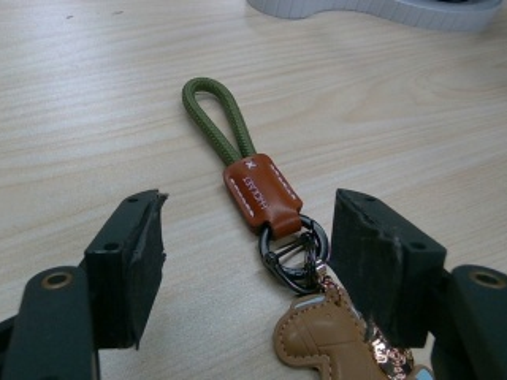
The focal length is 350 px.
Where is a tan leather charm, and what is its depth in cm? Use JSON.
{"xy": [268, 201], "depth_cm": 14.3}
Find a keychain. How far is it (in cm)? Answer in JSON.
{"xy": [325, 341], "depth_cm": 11.6}
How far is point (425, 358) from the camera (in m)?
0.113
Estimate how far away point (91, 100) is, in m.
0.186
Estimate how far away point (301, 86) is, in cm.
21.6
